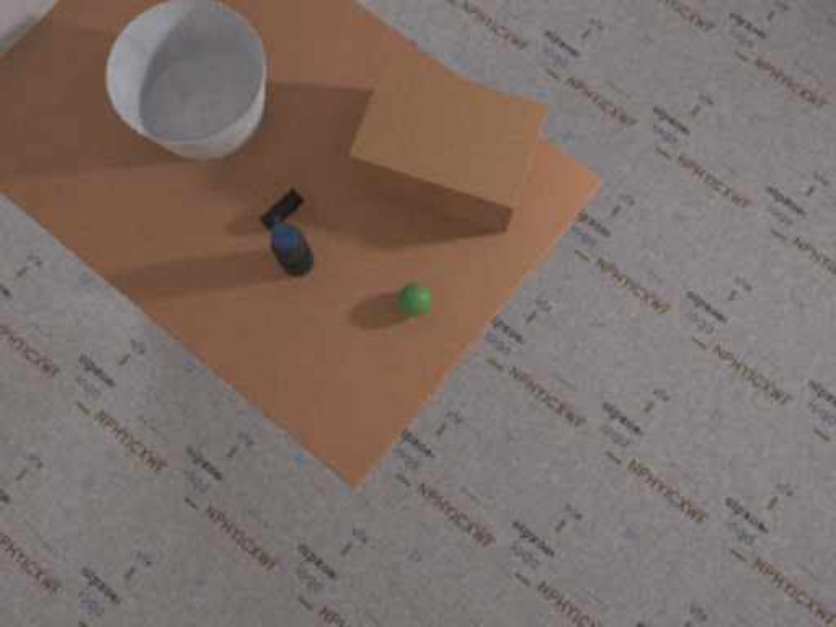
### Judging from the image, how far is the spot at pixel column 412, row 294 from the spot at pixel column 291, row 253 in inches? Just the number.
6

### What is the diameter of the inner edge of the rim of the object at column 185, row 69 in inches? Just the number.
8

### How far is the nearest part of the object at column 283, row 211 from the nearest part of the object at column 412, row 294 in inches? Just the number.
7

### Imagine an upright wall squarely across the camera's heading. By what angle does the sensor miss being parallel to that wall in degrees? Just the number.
77

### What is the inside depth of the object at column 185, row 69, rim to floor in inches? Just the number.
4

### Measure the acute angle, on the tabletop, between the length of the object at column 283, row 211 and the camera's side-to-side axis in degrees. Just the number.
45

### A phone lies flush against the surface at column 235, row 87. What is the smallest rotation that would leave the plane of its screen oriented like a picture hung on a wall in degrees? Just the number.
90

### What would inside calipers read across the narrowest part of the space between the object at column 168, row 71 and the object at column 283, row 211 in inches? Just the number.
4

